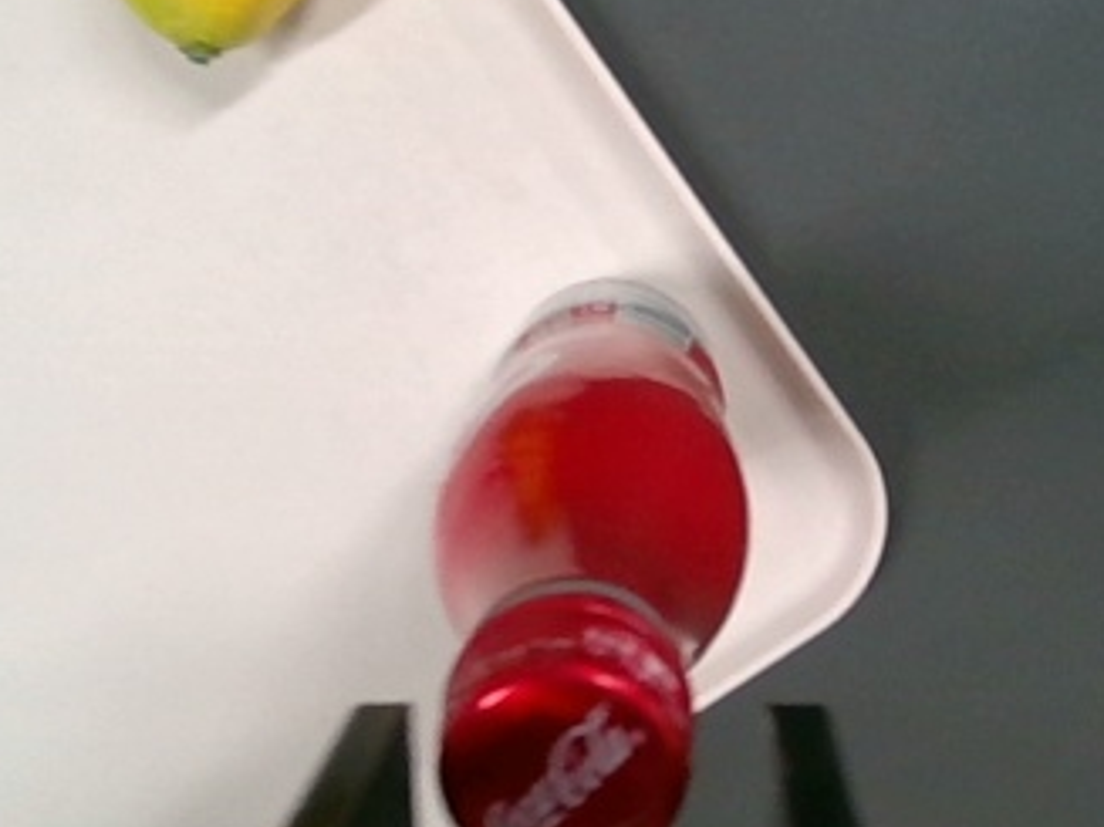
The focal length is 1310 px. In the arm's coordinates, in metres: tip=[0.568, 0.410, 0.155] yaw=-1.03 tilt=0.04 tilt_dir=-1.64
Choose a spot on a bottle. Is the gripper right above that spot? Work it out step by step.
Bottle: at (589, 508)
Spot straight below the gripper: (571, 772)
Gap right in the image ≈ 0.003 m
Gap up in the image ≈ 0.024 m
Image right, in the arm's axes = (cos(yaw), sin(yaw)) = (cos(-1.03), sin(-1.03)) = (0.515, -0.857)
Image up, in the arm's axes = (-sin(yaw), cos(yaw)) = (0.857, 0.515)
Move = gap right × image right + gap up × image up = 0.003 × (0.515, -0.857) + 0.024 × (0.857, 0.515) = (0.022, 0.010) m
New position = tip + move = (0.568, 0.410) + (0.022, 0.010) = (0.590, 0.420) m
Distance to move = √(0.022² + 0.010²) = 0.024 m
Lined up (within 0.02 m)? 0.024 ≥ 0.02, so no
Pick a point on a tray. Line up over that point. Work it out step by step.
Tray: at (18, 359)
Spot straight below the gripper: (571, 772)
Gap right in the image ≈ -0.137 m
Gap up in the image ≈ 0.025 m
Image right, in the arm's axes = (cos(yaw), sin(yaw)) = (cos(-1.03), sin(-1.03)) = (0.515, -0.857)
Image up, in the arm's axes = (-sin(yaw), cos(yaw)) = (0.857, 0.515)
Move = gap right × image right + gap up × image up = -0.137 × (0.515, -0.857) + 0.025 × (0.857, 0.515) = (-0.049, 0.130) m
New position = tip + move = (0.568, 0.410) + (-0.049, 0.130) = (0.519, 0.540) m
Distance to move = √((-0.049)² + 0.130²) = 0.139 m
Lined up before the move (within 0.02 m)? 0.139 ≥ 0.02, so no
